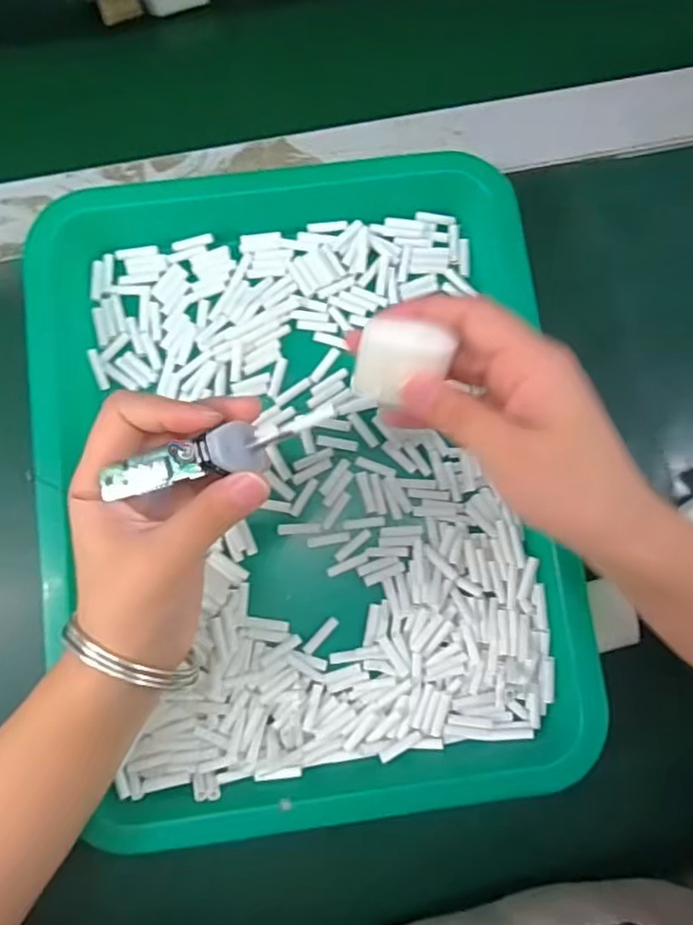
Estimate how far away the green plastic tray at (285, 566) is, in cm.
31.6
